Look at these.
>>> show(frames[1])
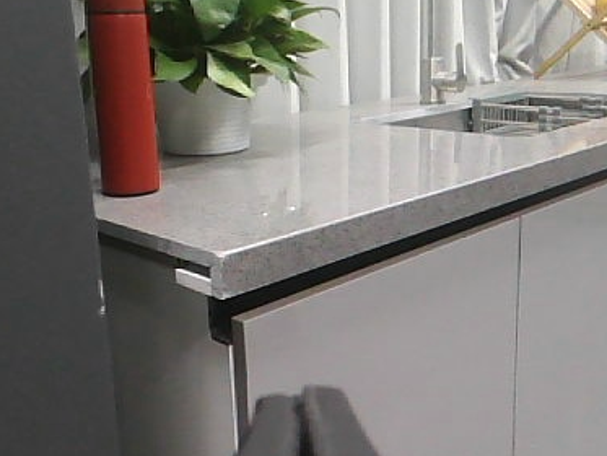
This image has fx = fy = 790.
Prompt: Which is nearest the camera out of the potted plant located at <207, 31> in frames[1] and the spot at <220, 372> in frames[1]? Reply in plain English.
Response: The spot at <220, 372> in frames[1] is closer to the camera.

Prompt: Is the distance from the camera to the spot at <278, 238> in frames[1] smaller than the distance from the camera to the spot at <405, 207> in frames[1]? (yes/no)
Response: Yes.

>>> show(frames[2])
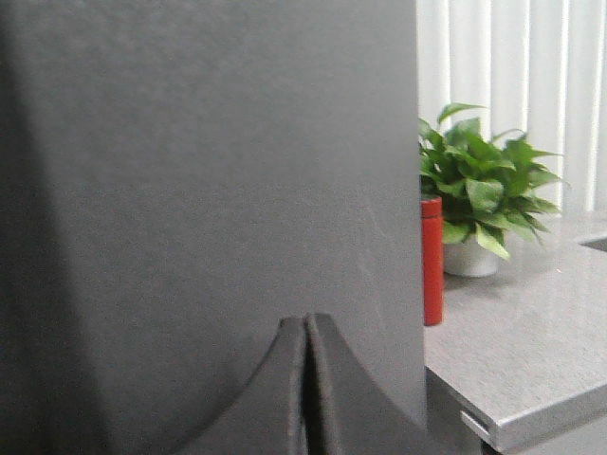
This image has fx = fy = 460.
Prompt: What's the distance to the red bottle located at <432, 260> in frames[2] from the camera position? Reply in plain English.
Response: Estimated at 0.829 meters.

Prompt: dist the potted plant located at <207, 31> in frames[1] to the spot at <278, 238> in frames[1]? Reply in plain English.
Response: approx 0.428 meters

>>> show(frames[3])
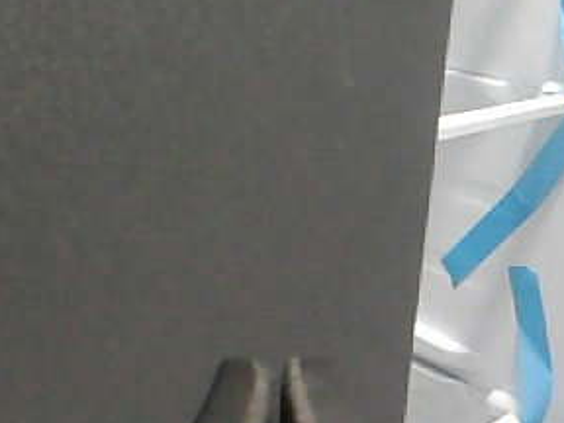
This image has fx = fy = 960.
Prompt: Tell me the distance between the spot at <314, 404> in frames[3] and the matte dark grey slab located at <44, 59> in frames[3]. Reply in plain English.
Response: Straight line: 0.109 meters.

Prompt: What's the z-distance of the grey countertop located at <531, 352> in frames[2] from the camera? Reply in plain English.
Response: It's 0.745 meters away.

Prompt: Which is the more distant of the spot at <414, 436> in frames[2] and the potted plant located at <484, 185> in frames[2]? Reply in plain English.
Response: The potted plant located at <484, 185> in frames[2] is the farther one.

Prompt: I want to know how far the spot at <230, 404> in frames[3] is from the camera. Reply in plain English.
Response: I'd say 0.099 meters.

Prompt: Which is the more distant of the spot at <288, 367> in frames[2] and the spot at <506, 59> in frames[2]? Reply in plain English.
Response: That would be the spot at <506, 59> in frames[2].

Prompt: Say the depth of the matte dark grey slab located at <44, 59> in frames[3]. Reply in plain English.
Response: That's 0.184 meters.

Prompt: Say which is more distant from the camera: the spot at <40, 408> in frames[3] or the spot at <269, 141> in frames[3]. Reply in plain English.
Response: The spot at <269, 141> in frames[3], I'd say.

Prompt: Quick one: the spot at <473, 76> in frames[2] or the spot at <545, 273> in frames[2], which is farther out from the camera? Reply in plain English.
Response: The spot at <473, 76> in frames[2] sits farther back.

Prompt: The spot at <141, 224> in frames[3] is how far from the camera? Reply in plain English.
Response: Close to 0.221 meters.

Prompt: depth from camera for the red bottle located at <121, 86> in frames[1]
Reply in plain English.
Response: Approximately 0.909 meters.

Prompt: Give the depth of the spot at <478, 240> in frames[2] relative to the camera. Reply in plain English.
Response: The camera is 0.927 meters from the spot at <478, 240> in frames[2].

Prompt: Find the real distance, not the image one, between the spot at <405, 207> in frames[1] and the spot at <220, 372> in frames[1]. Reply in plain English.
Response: approx 0.278 meters

